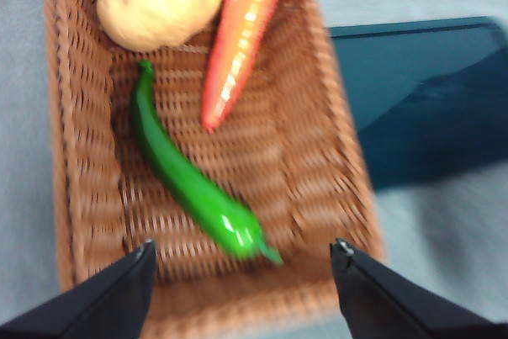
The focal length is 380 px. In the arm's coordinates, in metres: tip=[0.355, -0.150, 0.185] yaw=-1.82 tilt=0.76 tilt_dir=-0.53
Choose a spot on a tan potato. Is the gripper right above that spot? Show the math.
Tan potato: pixel (159, 7)
Where the gripper would land: (195, 293)
Offset right in the picture ≈ -0.037 m
Offset up in the picture ≈ 0.188 m
Picture right, in the arm's axes = (cos(yaw), sin(yaw)) = (cos(-1.82), sin(-1.82)) = (-0.247, -0.969)
Picture up, in the arm's axes = (-sin(yaw), cos(yaw)) = (0.969, -0.247)
Move = offset right · picture right + offset up · picture up = -0.037 · (-0.247, -0.969) + 0.188 · (0.969, -0.247) = (0.191, -0.011) m
Target = tip + move = (0.355, -0.150) + (0.191, -0.011) = (0.546, -0.161) m
Distance to move = √(0.191² + (-0.011)²) = 0.191 m
Lined up (within 0.02 m)? 0.191 ≥ 0.02, so no
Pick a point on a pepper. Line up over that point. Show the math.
Pepper: pixel (190, 184)
Where the gripper would land: (195, 293)
Offset right in the picture ≈ -0.008 m
Offset up in the picture ≈ 0.070 m
Picture right, in the arm's axes = (cos(yaw), sin(yaw)) = (cos(-1.82), sin(-1.82)) = (-0.247, -0.969)
Picture up, in the arm's axes = (-sin(yaw), cos(yaw)) = (0.969, -0.247)
Move = offset right · picture right + offset up · picture up = -0.008 · (-0.247, -0.969) + 0.070 · (0.969, -0.247) = (0.070, -0.010) m
Target = tip + move = (0.355, -0.150) + (0.070, -0.010) = (0.425, -0.160) m
Distance to move = √(0.070² + (-0.010)²) = 0.071 m
Lined up before moving (within 0.02 m)? 0.071 ≥ 0.02, so no
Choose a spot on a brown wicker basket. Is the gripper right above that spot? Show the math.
Brown wicker basket: pixel (331, 153)
Where the gripper would land: (195, 293)
Offset right in the picture ≈ 0.092 m
Offset up in the picture ≈ 0.097 m
Picture right, in the arm's axes = (cos(yaw), sin(yaw)) = (cos(-1.82), sin(-1.82)) = (-0.247, -0.969)
Picture up, in the arm's axes = (-sin(yaw), cos(yaw)) = (0.969, -0.247)
Move = offset right · picture right + offset up · picture up = 0.092 · (-0.247, -0.969) + 0.097 · (0.969, -0.247) = (0.071, -0.113) m
Target = tip + move = (0.355, -0.150) + (0.071, -0.113) = (0.426, -0.263) m
Distance to move = √(0.071² + (-0.113)²) = 0.133 m
Lined up (within 0.02 m)? 0.133 ≥ 0.02, so no
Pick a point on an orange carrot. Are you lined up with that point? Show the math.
Orange carrot: pixel (239, 44)
Where the gripper would land: (195, 293)
Offset right in the picture ≈ 0.022 m
Offset up in the picture ≈ 0.178 m
Picture right, in the arm's axes = (cos(yaw), sin(yaw)) = (cos(-1.82), sin(-1.82)) = (-0.247, -0.969)
Picture up, in the arm's axes = (-sin(yaw), cos(yaw)) = (0.969, -0.247)
Move = offset right · picture right + offset up · picture up = 0.022 · (-0.247, -0.969) + 0.178 · (0.969, -0.247) = (0.167, -0.065) m
Target = tip + move = (0.355, -0.150) + (0.167, -0.065) = (0.522, -0.215) m
Distance to move = √(0.167² + (-0.065)²) = 0.179 m
Lined up (within 0.02 m)? 0.179 ≥ 0.02, so no
